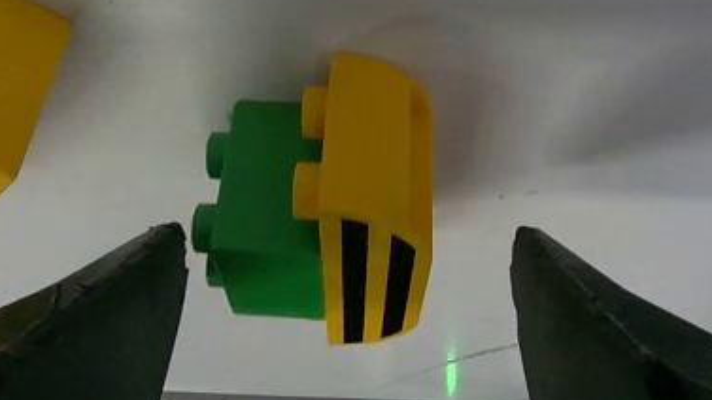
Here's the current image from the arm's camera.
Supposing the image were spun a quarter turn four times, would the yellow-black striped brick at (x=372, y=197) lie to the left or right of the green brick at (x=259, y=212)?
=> Right.
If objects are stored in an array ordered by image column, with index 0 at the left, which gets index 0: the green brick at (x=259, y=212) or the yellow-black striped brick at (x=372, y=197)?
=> The green brick.
